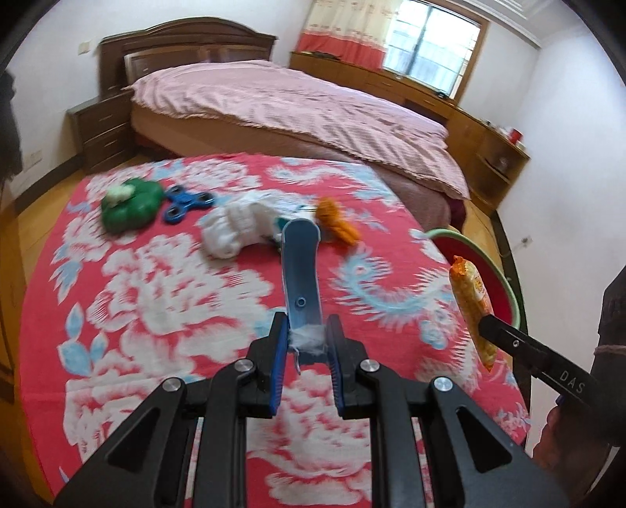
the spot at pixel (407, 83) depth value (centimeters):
220.6
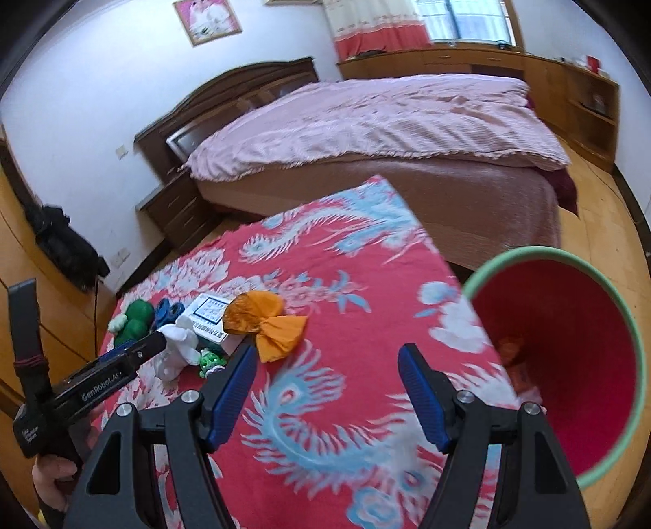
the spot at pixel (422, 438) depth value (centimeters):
12.5
